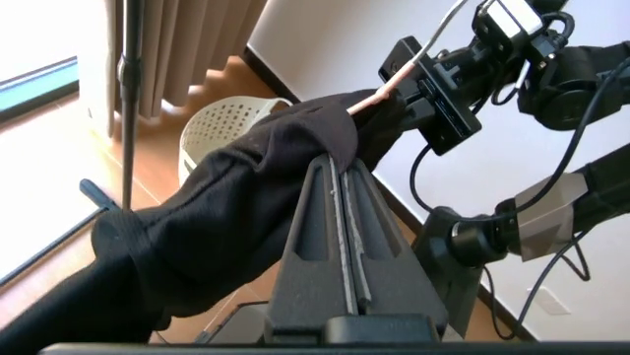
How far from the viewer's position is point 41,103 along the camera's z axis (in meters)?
1.143

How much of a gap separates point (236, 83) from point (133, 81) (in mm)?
1193

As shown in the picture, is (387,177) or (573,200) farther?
(387,177)

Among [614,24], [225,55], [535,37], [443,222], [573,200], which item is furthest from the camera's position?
[225,55]

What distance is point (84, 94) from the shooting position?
41.40 inches

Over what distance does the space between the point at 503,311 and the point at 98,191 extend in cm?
197.0

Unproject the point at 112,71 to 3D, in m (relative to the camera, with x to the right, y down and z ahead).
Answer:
(-0.574, -0.304, 0.906)

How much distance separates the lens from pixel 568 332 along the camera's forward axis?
155.3 centimetres

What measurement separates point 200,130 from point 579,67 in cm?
110.8

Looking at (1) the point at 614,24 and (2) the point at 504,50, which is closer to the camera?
(2) the point at 504,50

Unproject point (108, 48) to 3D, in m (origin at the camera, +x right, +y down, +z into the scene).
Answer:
(-0.534, -0.336, 0.825)

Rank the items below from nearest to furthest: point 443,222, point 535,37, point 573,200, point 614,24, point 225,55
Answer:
1. point 535,37
2. point 573,200
3. point 443,222
4. point 614,24
5. point 225,55

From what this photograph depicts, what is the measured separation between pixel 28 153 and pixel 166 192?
455 mm

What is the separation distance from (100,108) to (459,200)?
1.510 m

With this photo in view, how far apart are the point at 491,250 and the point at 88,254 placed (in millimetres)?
1136

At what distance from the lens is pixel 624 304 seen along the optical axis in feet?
4.334

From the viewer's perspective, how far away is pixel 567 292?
4.693ft

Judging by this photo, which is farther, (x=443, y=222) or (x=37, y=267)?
(x=37, y=267)

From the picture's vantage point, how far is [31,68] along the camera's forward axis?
1.132 m

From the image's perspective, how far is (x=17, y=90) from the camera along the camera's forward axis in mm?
1094

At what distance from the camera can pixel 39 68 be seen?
1.157 metres

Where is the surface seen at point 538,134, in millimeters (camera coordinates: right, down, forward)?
(837, -158, 1166)

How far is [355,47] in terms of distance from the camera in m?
1.356
